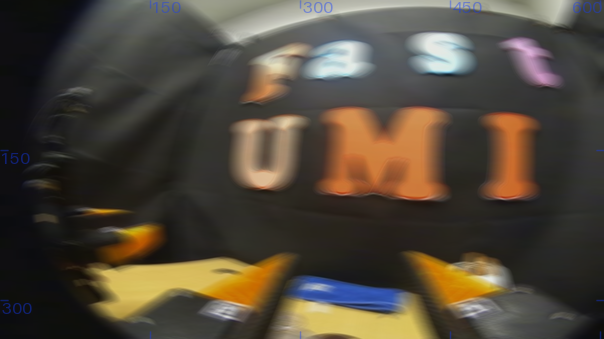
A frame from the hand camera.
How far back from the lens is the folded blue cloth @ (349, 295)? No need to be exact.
51 cm
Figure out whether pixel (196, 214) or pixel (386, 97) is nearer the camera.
pixel (386, 97)
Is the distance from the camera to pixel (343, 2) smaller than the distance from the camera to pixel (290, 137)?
no
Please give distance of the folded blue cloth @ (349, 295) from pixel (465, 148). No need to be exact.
58 cm
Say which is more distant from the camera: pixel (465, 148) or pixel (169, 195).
pixel (169, 195)
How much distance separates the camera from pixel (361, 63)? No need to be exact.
70 cm
